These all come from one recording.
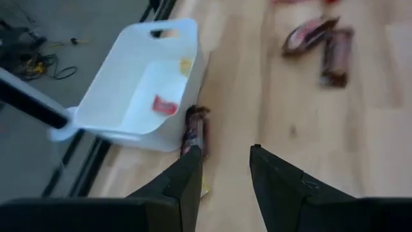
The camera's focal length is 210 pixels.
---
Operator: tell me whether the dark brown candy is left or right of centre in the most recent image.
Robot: Right.
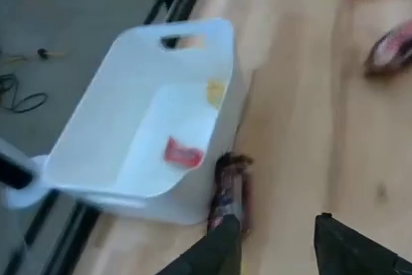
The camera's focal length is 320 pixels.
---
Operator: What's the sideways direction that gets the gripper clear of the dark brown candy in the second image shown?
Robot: Left.
